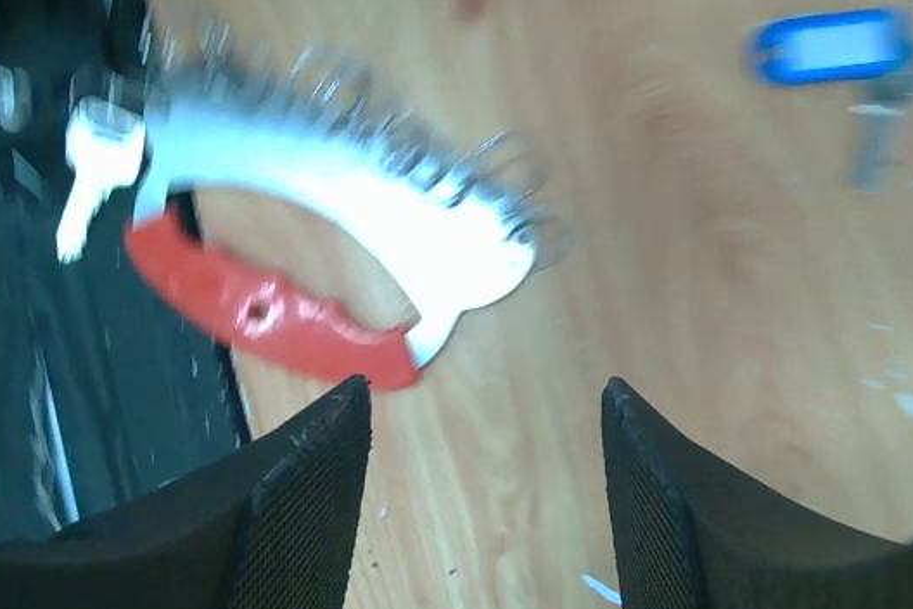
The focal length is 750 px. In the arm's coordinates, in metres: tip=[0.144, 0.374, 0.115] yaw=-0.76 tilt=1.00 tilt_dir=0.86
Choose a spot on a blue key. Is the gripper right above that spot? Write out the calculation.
Blue key: at (842, 44)
Spot straight below the gripper: (524, 397)
Gap right in the image ≈ 0.105 m
Gap up in the image ≈ 0.113 m
Image right, in the arm's axes = (cos(yaw), sin(yaw)) = (cos(-0.76), sin(-0.76)) = (0.725, -0.689)
Image up, in the arm's axes = (-sin(yaw), cos(yaw)) = (0.689, 0.725)
Move = gap right · image right + gap up · image up = 0.105 · (0.725, -0.689) + 0.113 · (0.689, 0.725) = (0.154, 0.010) m
Goal = tip + move = (0.144, 0.374) + (0.154, 0.010) = (0.298, 0.384) m
Length of the move = √(0.154² + 0.010²) = 0.154 m
Lined up (within 0.02 m)? 0.154 ≥ 0.02, so no
